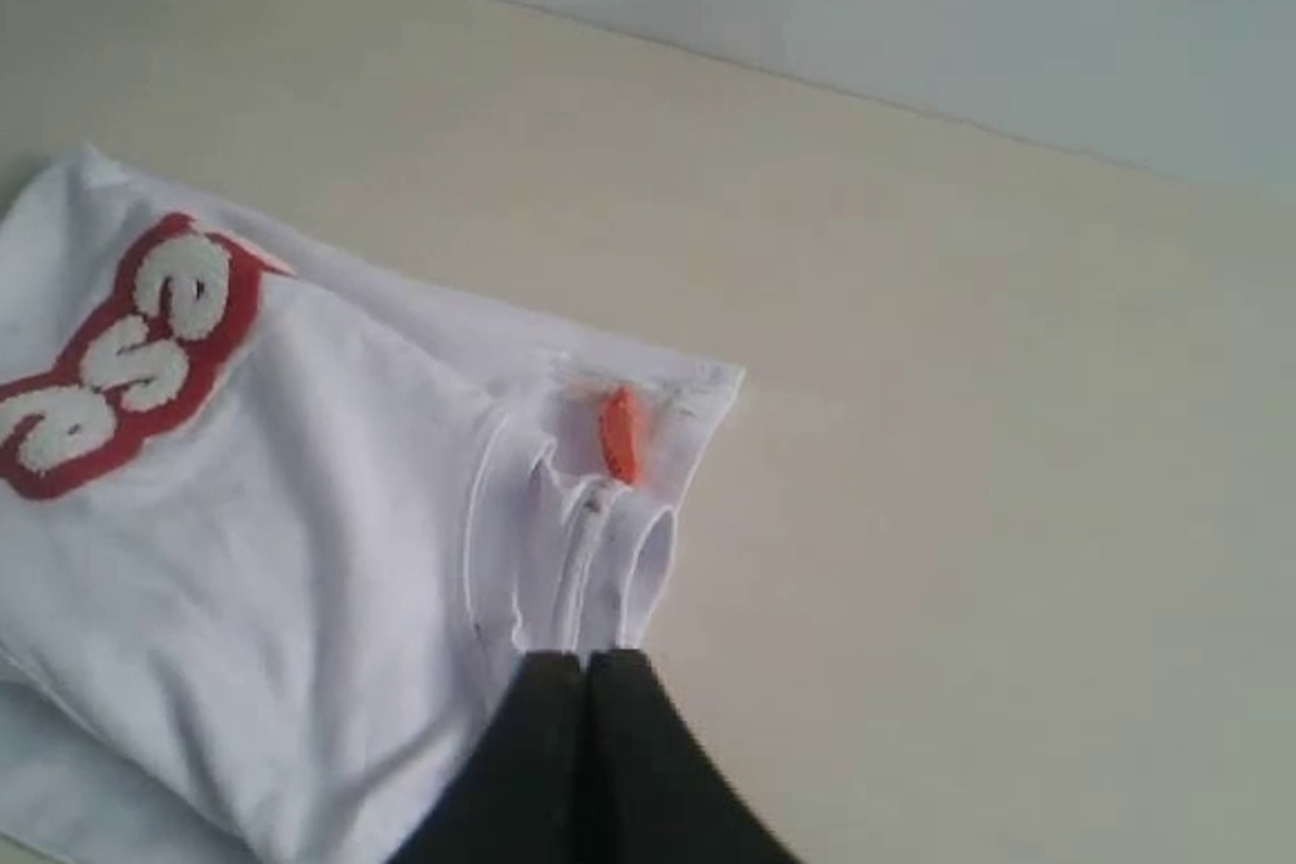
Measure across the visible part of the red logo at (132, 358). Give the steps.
Real size ~ 12.0 cm
Endpoints: (10, 482), (245, 246)
Apparent size = sqrt((245 - 10)**2 + (482 - 246)**2) = 333 px
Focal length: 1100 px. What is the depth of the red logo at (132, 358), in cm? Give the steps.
Depth = focal length * real size / apparent size = 1100 * 12.0 / 333 = 39.6 cm
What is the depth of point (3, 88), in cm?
54.9
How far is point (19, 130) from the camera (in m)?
0.531
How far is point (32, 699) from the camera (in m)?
0.361
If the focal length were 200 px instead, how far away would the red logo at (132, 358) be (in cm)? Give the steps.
Depth = focal length * real size / apparent size = 200 * 12.0 / 333 = 7.2 cm
